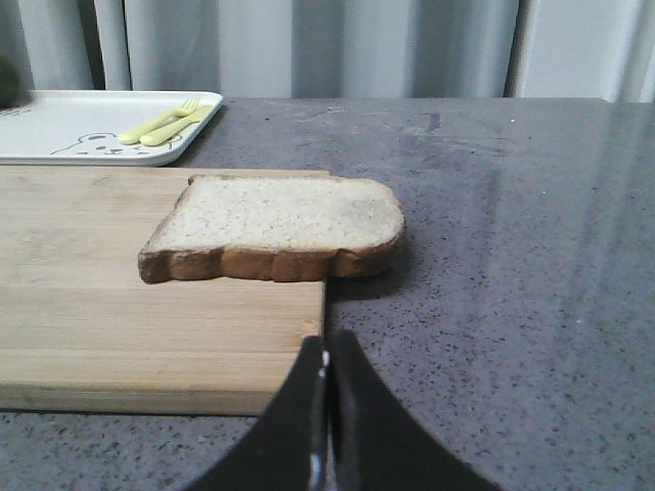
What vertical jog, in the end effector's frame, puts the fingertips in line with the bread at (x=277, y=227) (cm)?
down: 2.4 cm
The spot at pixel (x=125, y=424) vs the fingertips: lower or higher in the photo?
lower
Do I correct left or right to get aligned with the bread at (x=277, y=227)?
left
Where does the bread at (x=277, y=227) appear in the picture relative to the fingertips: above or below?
above
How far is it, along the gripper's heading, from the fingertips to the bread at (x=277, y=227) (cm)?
16.4 cm
